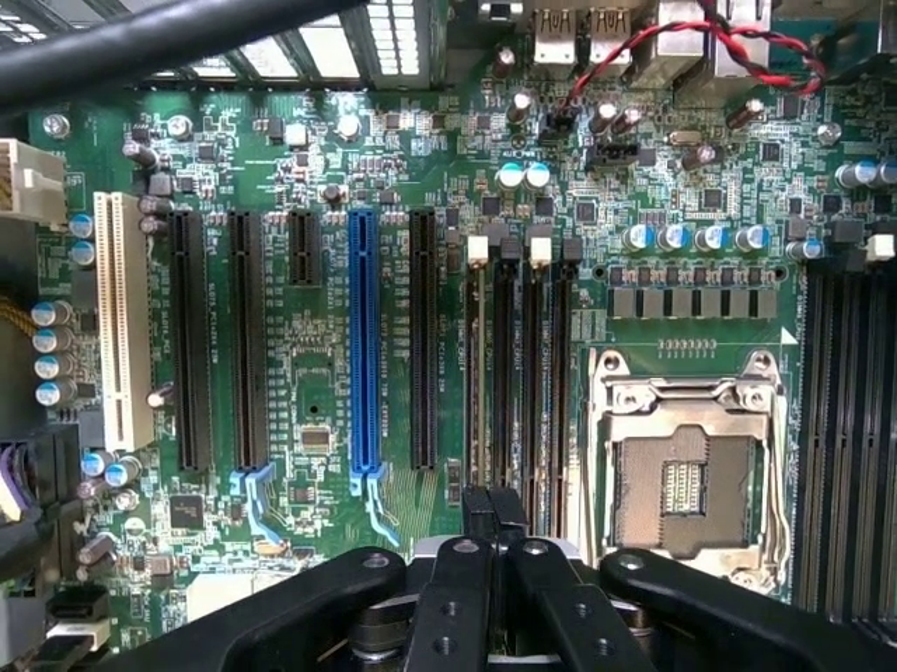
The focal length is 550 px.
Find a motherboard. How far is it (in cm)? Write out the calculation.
Location: (331, 311)
Endpoints: (40, 364), (803, 309)
Size in pixels = √((803 − 40)² + (364 − 309)²) = 765 px
Physical size ≈ 27.1 cm
Distance from the camera = focal length × physical size / size in pixels = 550 × 27.1 / 765 = 19.5 cm
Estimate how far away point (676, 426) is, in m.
0.200
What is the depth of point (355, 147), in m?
0.193
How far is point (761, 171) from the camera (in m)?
0.197
